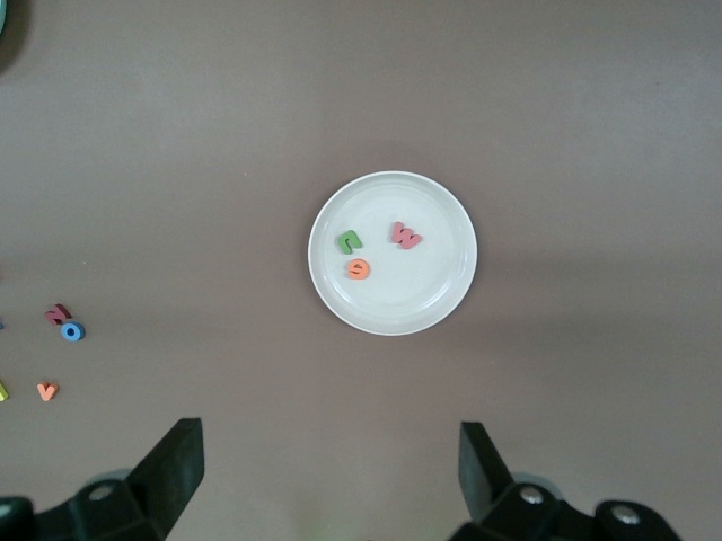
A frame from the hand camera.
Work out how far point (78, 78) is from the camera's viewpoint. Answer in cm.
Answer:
Looks like 50 cm.
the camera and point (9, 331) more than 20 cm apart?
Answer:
Yes.
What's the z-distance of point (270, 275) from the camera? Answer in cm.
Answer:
55 cm from the camera.
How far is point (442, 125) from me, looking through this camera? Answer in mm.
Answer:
500 mm or so.
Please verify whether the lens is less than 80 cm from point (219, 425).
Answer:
Yes.
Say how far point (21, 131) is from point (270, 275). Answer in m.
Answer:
0.34 m or so.
